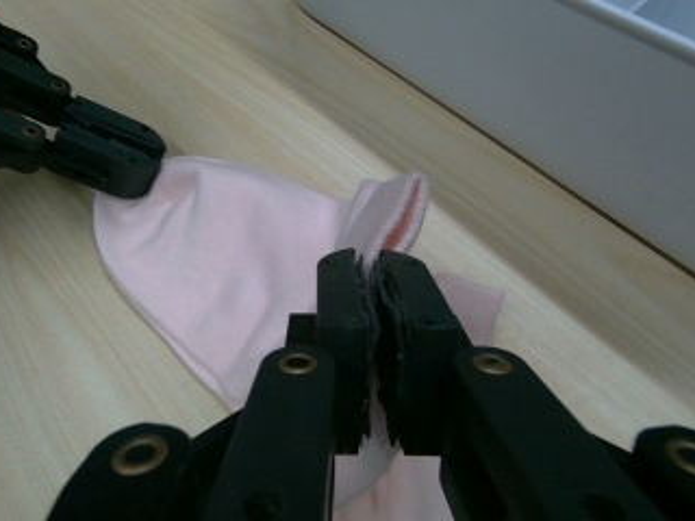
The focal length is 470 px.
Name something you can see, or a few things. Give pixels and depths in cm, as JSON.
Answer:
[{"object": "pink cloth", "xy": [222, 261], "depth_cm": 18.6}]

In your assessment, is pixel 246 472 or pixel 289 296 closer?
pixel 246 472

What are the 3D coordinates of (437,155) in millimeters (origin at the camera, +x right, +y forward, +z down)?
(40, 211, -47)

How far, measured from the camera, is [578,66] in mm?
153

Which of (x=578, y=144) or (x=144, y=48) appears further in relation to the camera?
(x=144, y=48)

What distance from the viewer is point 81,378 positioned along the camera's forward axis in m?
0.17

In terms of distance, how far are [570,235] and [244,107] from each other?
16.0 cm

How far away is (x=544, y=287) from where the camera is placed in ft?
0.59

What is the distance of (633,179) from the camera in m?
0.17

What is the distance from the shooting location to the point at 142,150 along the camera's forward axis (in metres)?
0.20

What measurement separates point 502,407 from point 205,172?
16.5 cm

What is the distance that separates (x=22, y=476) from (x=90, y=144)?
0.405ft

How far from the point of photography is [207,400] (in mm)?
167

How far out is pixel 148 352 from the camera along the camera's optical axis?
0.580 feet

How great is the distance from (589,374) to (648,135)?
0.263 ft

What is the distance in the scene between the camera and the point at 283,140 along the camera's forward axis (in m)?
0.22

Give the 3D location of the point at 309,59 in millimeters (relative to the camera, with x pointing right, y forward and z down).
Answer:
(-20, 244, -105)
